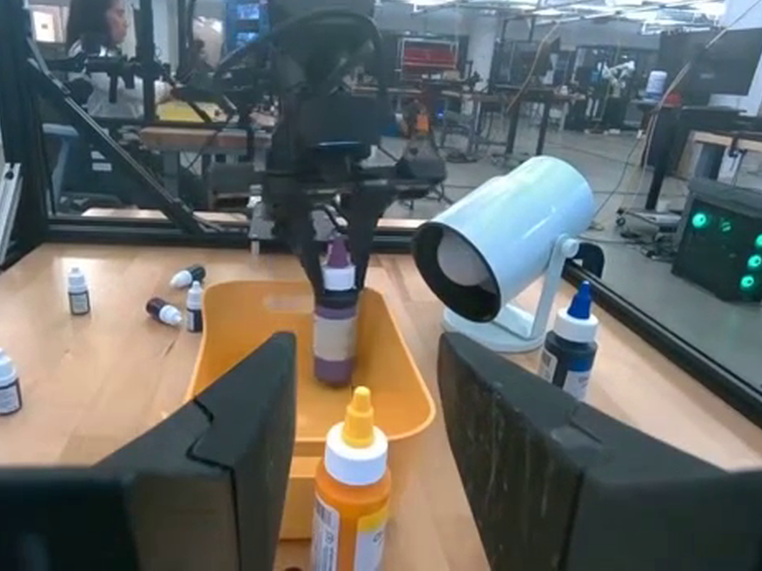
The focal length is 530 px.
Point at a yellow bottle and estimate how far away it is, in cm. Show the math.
Pixel: (352, 479)
Edge pixels: (315, 477), (389, 481)
Apparent size = sqrt((389 - 315)^2 + (481 - 477)^2) = 74 px
True size ≈ 3.3 cm
Depth = focal length * true size / apparent size = 530 * 3.3 / 74 = 23.6 cm
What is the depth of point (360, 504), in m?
0.228
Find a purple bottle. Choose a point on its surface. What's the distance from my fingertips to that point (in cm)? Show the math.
Where the fingertips would meet: pixel (376, 363), depth ≈ 10.9 cm
Purple bottle: pixel (337, 304), depth ≈ 40.7 cm
Forward = object depth - fingertip depth = 40.7 - 10.9 = 29.8 cm
Right of the fingertips ≈ -0.1 cm
Down from the fingertips ≈ 0.6 cm
Straight-line distance = sqrt(forward^2 + right^2 + down^2) = sqrt(29.8^2 + (-0.1)^2 + 0.6^2) = 29.8 cm
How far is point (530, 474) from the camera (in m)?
0.072
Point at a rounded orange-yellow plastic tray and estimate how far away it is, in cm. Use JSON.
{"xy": [253, 309], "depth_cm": 44.5}
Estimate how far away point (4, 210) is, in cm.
68.5
